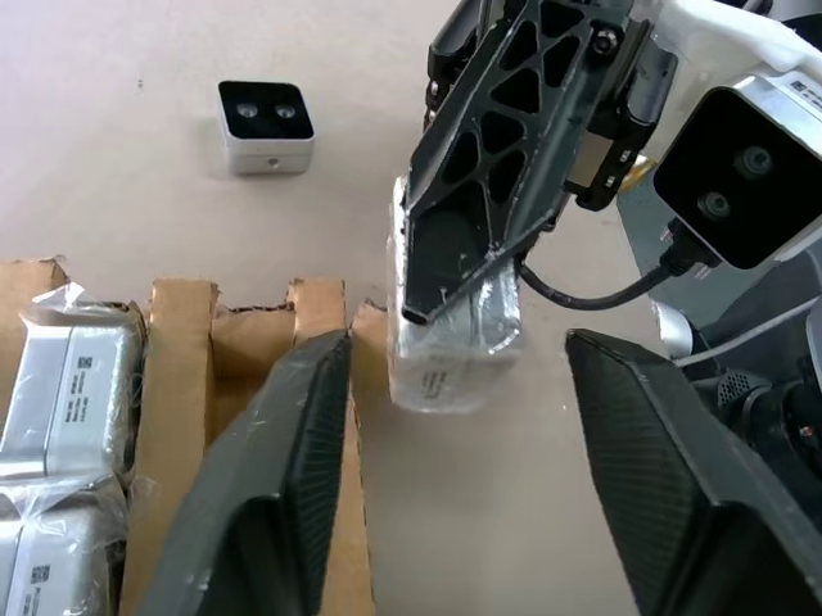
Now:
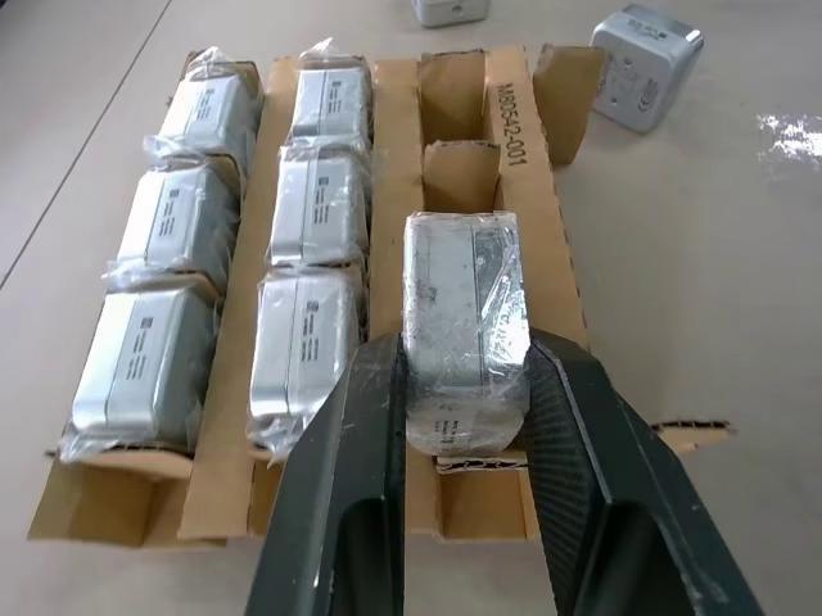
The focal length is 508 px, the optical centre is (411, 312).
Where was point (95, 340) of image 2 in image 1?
out of view
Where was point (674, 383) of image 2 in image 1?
out of view
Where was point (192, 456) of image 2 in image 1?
out of view
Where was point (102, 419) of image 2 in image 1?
out of view
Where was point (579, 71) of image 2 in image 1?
hidden
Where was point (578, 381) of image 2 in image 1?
on the gripper
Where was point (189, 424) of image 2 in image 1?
out of view
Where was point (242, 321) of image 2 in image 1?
out of view
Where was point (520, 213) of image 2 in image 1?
hidden
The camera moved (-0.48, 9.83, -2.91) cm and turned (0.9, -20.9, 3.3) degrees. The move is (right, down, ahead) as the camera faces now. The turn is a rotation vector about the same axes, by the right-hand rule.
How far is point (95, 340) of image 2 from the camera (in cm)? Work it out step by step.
In image 1: out of view, so can't triangulate
Depth by eye ≈ 13.2 cm
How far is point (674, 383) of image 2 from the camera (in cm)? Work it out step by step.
In image 1: out of view, so can't triangulate
Depth by eye ≈ 16.1 cm
